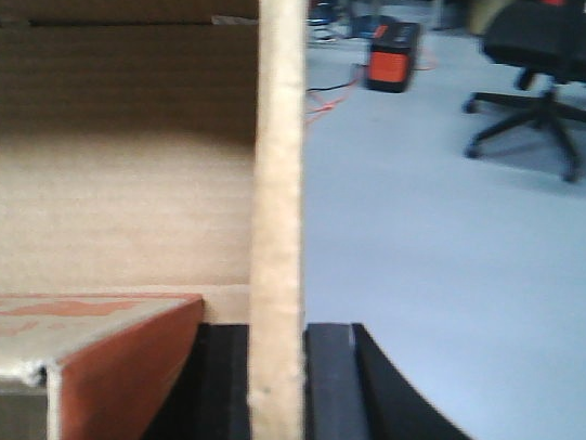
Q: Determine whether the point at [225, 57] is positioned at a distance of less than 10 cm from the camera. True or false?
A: false
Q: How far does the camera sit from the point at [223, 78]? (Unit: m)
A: 0.268 m
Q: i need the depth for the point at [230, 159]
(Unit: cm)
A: 26.0 cm
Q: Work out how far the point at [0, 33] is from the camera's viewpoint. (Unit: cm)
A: 26.5 cm
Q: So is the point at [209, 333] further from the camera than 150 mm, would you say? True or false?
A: false
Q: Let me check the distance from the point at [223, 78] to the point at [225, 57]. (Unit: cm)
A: 1.1 cm
